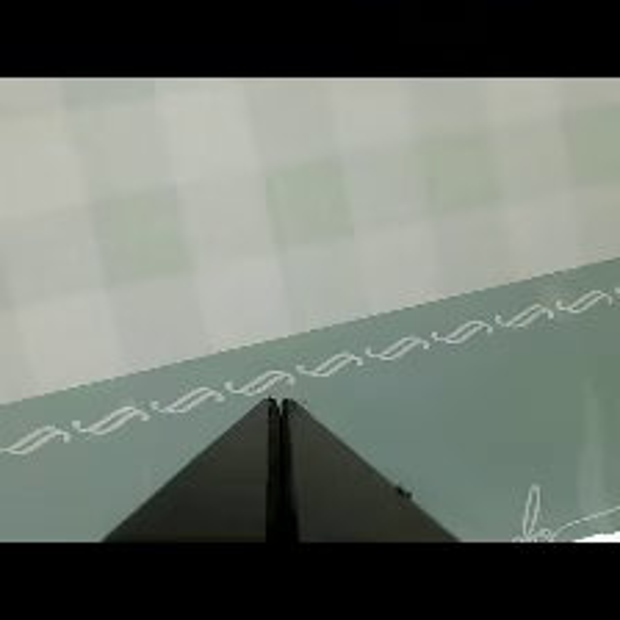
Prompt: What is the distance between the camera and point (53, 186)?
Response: 28.6 cm.

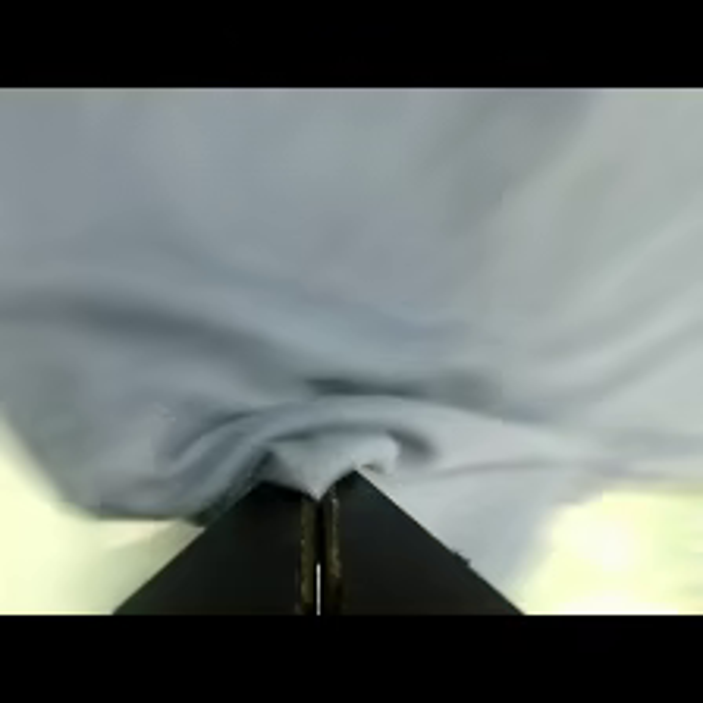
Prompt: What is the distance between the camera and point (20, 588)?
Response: 17.3 cm.

